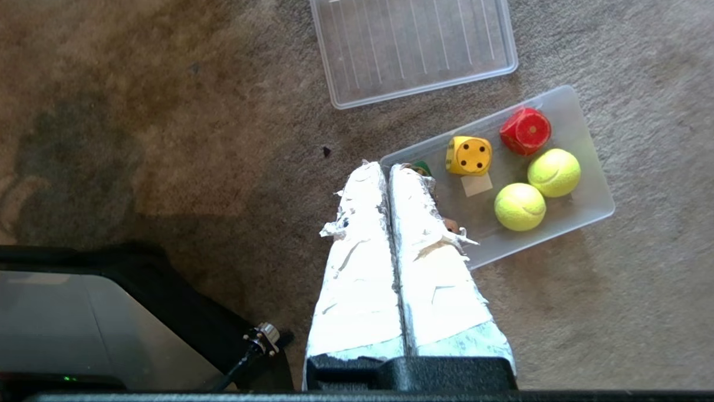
Input: How much distance separates the camera from the spot at pixel x=163, y=114?
Output: Approximately 0.571m.
Input: how far is the box at x=504, y=238 from the spot at pixel x=542, y=64 in real life
Output: Approximately 0.256m.
Input: Please report the distance between the lens and the box at x=504, y=238.
Output: Approximately 0.563m.
Input: The spot at pixel x=542, y=64 is how far from the camera?
Output: Approximately 0.545m.
Input: is the spot at pixel x=194, y=234 closer than 1m to the camera
Output: Yes.
Input: Does the spot at pixel x=589, y=48 fall at a range of less than 1m from the camera?
Output: Yes.
Input: Estimate how far from the lens the spot at pixel x=583, y=100 is.
Output: Approximately 0.546m.
Input: What's the camera depth reading for the spot at pixel x=572, y=204?
Output: Approximately 0.540m.
